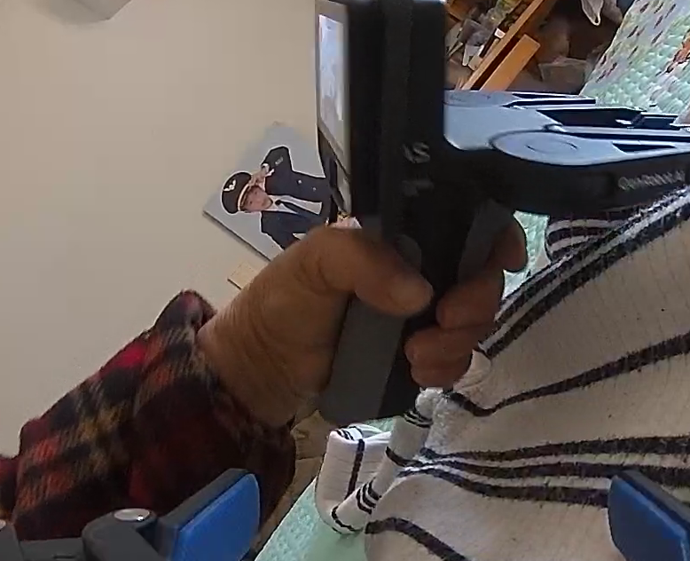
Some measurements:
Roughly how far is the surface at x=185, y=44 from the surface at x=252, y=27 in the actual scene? about 10.5 inches
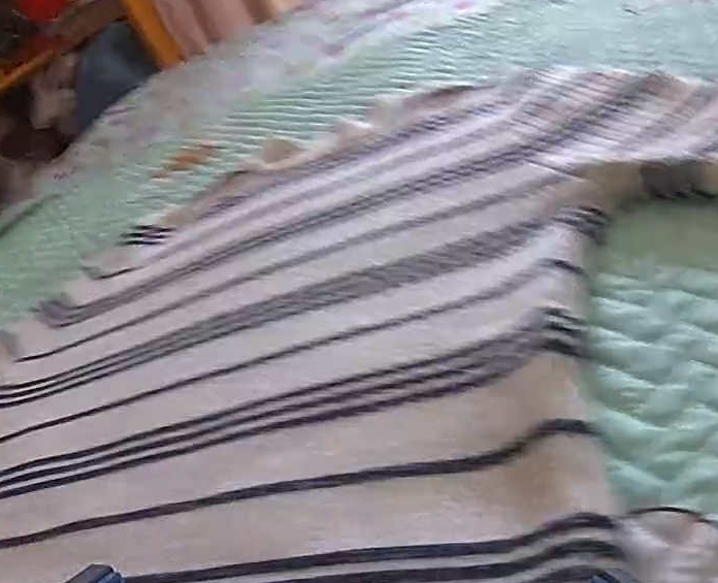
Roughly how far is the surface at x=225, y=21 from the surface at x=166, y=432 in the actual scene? about 90.6 inches
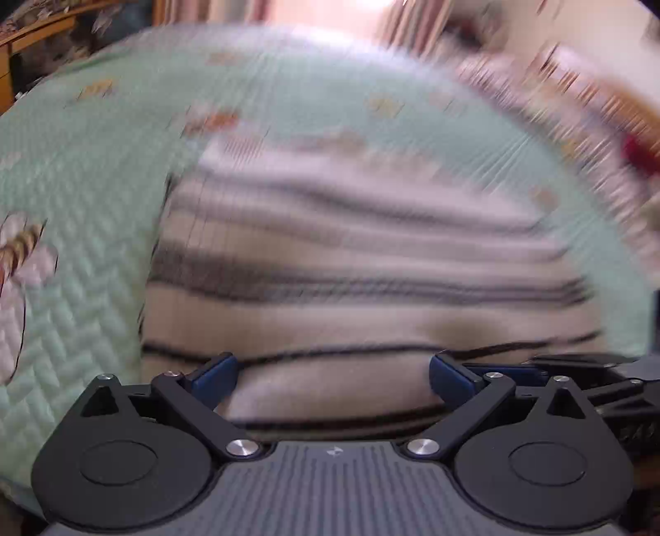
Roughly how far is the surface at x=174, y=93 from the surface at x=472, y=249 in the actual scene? about 19.4 inches
